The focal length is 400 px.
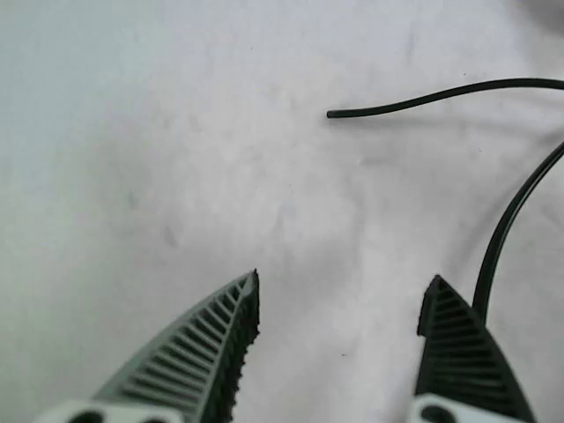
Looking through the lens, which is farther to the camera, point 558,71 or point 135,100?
point 135,100

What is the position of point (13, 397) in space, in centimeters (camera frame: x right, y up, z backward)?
(-12.2, -8.4, -18.0)

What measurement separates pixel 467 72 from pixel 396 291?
0.100 meters

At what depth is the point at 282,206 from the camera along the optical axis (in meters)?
0.177

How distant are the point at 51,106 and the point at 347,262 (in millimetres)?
181

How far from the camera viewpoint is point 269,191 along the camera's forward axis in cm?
18.0

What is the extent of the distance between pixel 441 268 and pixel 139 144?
15.2 centimetres

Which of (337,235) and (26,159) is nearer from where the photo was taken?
(337,235)

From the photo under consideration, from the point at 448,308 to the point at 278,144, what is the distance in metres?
0.108

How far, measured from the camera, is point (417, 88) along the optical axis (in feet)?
0.583

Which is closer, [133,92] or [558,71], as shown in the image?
[558,71]

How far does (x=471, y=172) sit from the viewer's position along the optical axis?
6.44 inches

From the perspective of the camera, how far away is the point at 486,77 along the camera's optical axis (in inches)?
6.78

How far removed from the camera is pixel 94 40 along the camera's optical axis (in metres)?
0.225

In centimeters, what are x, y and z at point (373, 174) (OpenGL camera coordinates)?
(3.9, 1.6, -17.2)

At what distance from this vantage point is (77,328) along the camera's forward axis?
18.2 centimetres

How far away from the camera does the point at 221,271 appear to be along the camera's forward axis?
17.5cm
